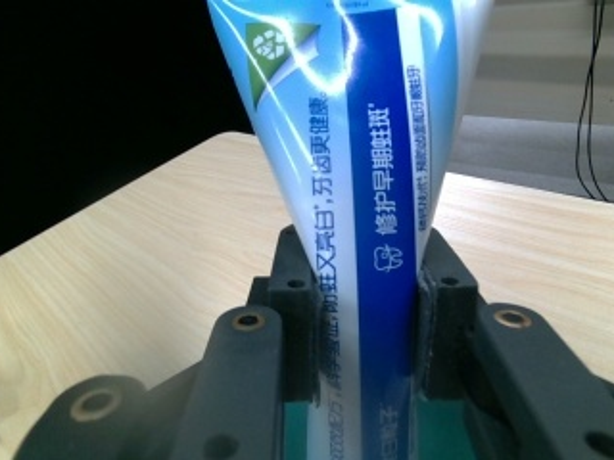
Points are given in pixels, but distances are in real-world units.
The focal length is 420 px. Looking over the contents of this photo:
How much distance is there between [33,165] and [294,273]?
127.3cm

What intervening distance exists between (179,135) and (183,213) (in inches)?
41.39

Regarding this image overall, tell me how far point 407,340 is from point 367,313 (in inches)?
0.41

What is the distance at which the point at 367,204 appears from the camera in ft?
0.256

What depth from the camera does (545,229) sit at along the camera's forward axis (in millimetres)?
291

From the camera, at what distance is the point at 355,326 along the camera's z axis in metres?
0.083

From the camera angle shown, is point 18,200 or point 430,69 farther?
point 18,200

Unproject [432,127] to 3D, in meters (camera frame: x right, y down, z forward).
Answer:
(0.023, -0.019, 0.077)

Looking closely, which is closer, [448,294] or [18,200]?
[448,294]

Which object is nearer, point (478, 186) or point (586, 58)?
point (478, 186)

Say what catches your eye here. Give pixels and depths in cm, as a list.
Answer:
- tube (363, 173): 7.7 cm

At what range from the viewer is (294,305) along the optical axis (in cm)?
7.6

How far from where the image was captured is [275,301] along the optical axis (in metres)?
0.076

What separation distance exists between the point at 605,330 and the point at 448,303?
20.2 centimetres

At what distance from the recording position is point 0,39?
986mm

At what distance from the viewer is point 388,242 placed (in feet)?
0.260

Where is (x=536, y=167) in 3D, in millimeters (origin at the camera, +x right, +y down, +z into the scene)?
(798, -217, 1424)

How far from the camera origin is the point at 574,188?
4.466 ft
